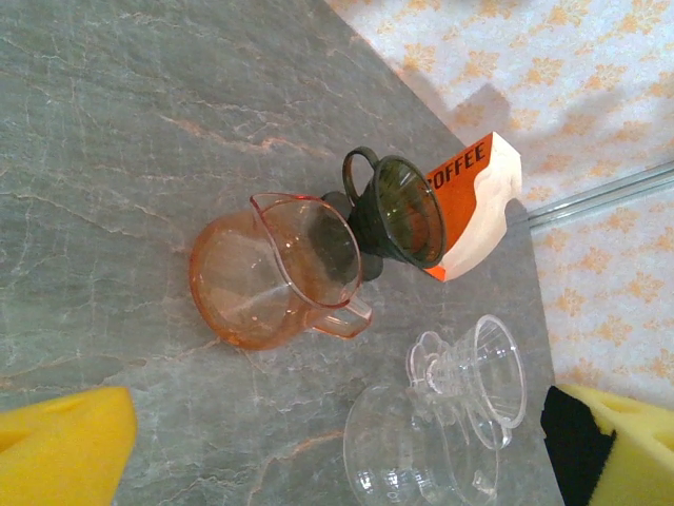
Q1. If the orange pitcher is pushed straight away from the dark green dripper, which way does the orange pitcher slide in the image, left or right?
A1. left

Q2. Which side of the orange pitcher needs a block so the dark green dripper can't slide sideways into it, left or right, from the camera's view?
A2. right

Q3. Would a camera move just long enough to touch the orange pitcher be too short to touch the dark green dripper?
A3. yes

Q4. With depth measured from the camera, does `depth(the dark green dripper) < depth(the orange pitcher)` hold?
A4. no

